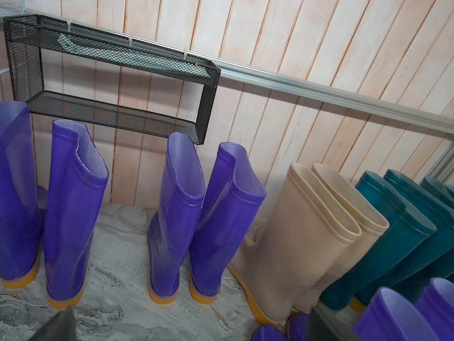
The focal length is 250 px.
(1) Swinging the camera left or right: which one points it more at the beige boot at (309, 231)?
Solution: right
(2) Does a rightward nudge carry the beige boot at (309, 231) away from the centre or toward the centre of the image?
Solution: away from the centre
